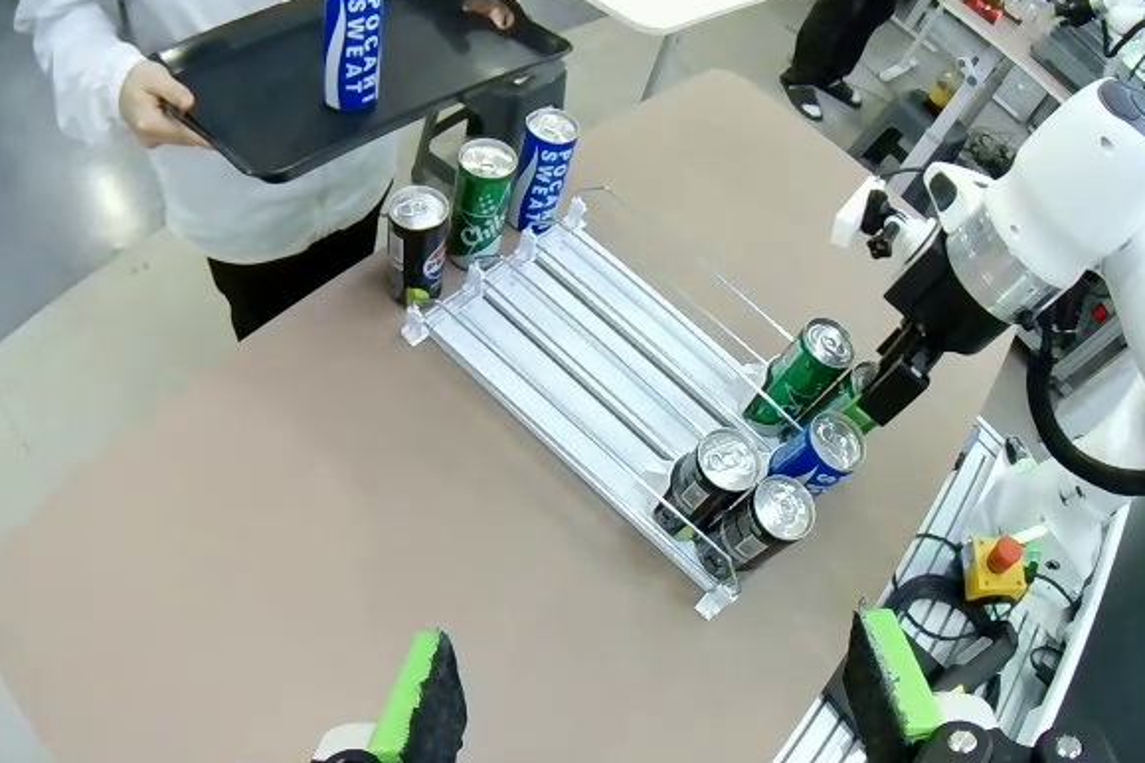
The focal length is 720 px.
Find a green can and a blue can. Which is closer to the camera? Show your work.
Green can: at (487, 163), depth ≈ 58.9 cm
Blue can: at (825, 451), depth ≈ 53.1 cm
Comparison: 53.1 < 58.9
Closer: blue can
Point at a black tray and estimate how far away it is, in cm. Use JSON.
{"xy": [250, 70], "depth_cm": 53.3}
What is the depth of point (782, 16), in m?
2.755
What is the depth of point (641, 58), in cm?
239.0
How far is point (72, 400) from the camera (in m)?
1.335
